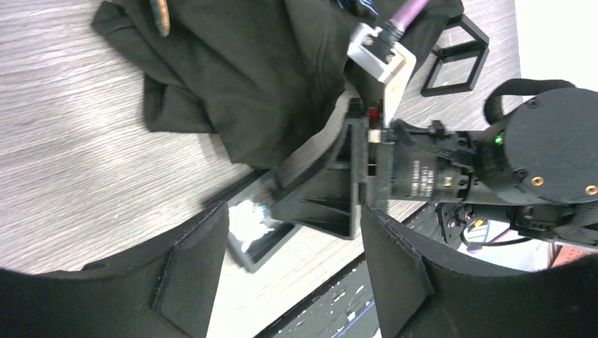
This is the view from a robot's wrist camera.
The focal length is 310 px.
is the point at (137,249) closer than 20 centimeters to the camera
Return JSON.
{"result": true}
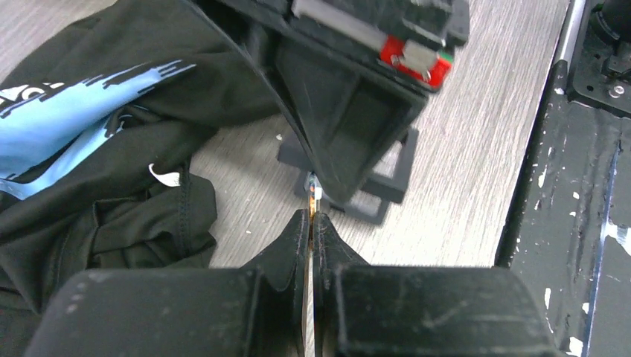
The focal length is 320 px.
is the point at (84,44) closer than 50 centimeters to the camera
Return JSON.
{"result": true}
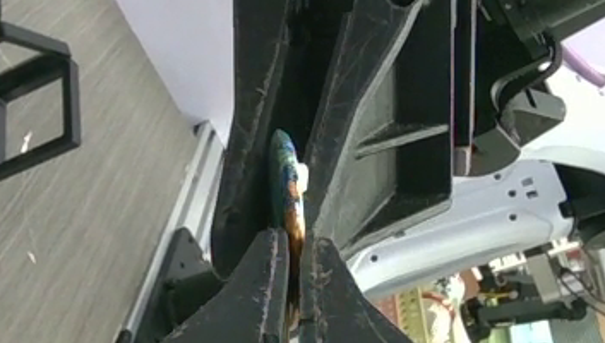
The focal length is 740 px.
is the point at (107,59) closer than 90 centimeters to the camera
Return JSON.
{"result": true}
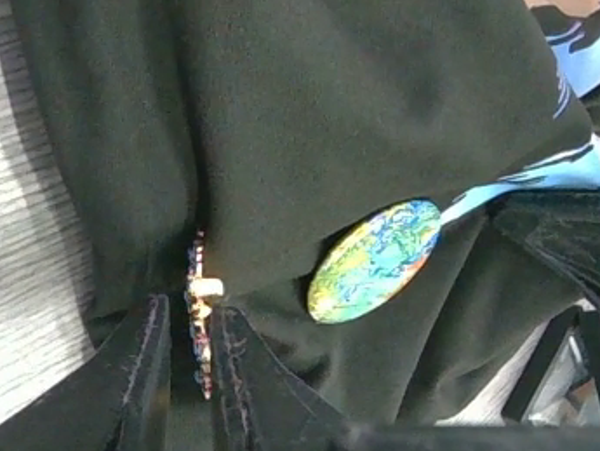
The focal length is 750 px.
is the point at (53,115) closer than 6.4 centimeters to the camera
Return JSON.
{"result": false}
